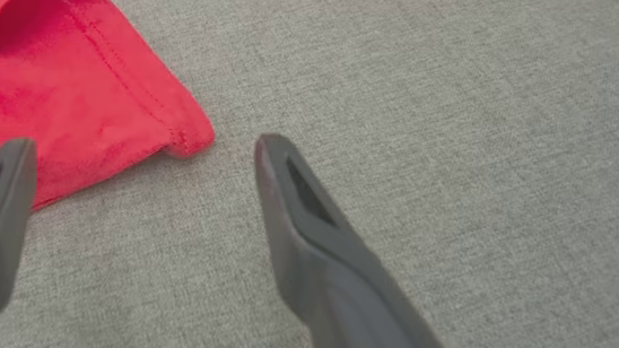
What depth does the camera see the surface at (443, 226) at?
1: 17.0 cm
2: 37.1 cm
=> 1
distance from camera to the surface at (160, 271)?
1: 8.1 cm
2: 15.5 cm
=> 2
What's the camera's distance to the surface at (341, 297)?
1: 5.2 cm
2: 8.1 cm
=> 2
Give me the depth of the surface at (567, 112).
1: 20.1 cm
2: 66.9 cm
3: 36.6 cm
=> 1
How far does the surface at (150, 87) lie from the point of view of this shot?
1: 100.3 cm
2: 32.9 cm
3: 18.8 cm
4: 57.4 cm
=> 3
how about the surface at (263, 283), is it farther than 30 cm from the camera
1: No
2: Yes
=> 1
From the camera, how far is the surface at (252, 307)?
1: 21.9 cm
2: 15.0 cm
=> 2
